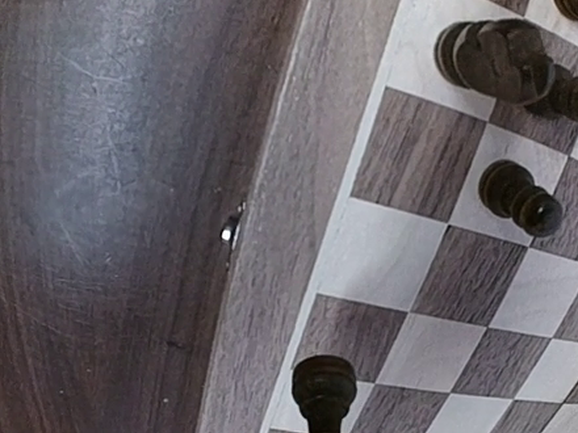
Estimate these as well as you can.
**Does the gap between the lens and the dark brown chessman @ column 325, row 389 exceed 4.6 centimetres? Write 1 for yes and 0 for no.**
1

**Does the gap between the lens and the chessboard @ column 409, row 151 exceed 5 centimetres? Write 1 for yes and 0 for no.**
1

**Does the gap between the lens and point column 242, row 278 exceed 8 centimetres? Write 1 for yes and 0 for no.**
1

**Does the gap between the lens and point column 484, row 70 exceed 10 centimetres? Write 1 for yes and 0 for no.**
0

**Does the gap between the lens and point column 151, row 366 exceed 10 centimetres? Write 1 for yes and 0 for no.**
1

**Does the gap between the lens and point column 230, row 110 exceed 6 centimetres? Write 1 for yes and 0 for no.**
1

